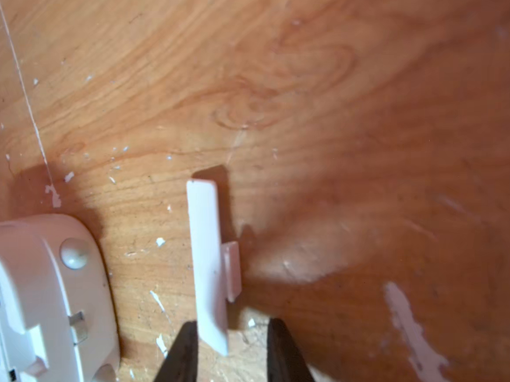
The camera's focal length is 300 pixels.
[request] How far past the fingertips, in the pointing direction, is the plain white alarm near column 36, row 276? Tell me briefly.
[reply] Something like 3.1 cm.
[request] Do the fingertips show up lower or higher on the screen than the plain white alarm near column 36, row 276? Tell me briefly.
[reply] In the image, the fingertips appear lower than the plain white alarm near column 36, row 276.
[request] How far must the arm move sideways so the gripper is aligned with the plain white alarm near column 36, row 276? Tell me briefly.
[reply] 8.6 cm to the left, more or less.
